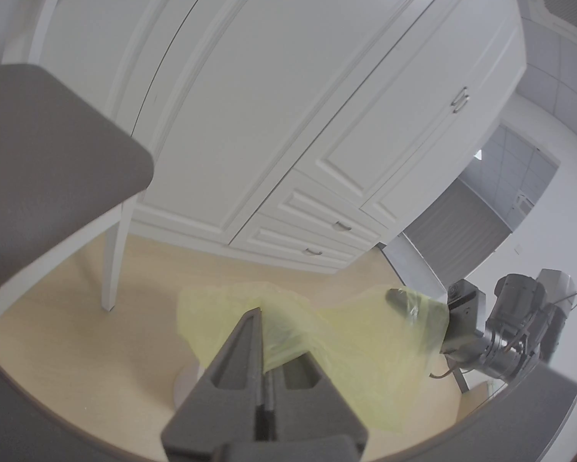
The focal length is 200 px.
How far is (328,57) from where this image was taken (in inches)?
13.27

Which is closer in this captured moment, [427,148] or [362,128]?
[362,128]

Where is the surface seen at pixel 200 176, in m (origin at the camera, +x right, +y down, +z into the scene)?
(-0.224, -0.138, 0.462)

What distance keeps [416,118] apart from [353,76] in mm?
308

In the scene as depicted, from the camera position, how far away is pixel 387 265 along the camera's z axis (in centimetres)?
234.1

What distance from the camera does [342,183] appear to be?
0.66 meters

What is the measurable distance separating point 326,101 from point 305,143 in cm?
12.0

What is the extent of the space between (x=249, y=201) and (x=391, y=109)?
1.663ft

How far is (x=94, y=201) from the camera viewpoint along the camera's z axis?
111 millimetres

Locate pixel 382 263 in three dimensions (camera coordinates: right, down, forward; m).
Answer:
(1.098, 0.388, 2.228)

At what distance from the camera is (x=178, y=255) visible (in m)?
0.62

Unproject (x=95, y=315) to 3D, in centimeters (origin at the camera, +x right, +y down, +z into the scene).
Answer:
(-44.8, 21.9, 32.4)

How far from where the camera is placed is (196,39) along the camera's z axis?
23.5 centimetres

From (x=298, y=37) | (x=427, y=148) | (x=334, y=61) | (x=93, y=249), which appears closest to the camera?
(x=298, y=37)

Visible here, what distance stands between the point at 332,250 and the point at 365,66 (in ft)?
2.57

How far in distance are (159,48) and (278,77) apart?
9.62 inches

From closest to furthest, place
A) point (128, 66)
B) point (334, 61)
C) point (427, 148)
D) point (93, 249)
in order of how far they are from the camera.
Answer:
point (128, 66), point (334, 61), point (93, 249), point (427, 148)

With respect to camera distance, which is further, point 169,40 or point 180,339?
point 180,339

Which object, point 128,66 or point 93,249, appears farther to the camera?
point 93,249

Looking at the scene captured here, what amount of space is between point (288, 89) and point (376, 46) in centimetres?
25.2

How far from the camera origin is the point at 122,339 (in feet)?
1.12

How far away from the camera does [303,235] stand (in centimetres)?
80.3

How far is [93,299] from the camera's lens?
0.34m
